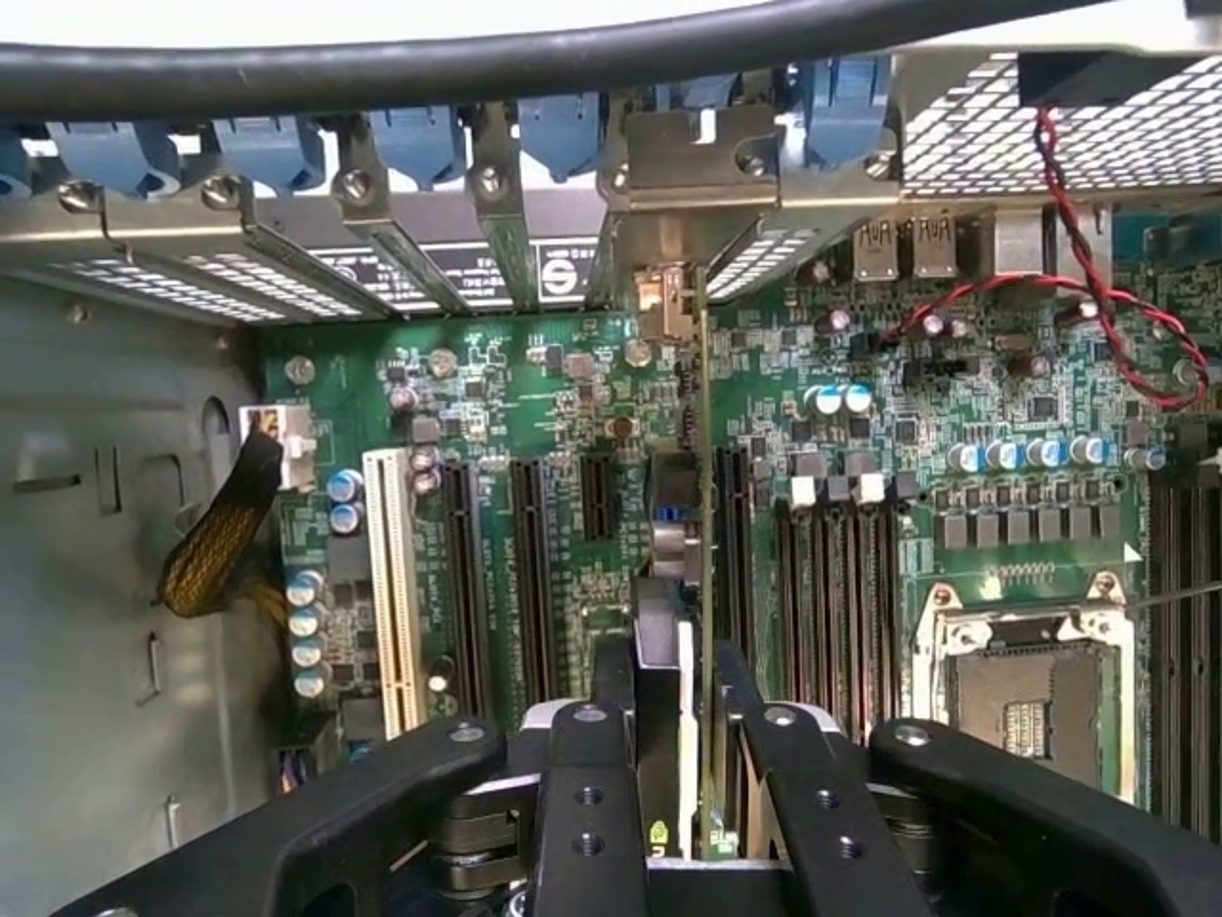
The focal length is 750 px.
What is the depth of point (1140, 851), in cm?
7.7
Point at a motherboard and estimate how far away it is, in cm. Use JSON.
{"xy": [898, 362], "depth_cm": 23.3}
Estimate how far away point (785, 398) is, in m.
0.231
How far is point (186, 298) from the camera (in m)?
0.163
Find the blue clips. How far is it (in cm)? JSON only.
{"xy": [270, 151], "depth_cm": 10.1}
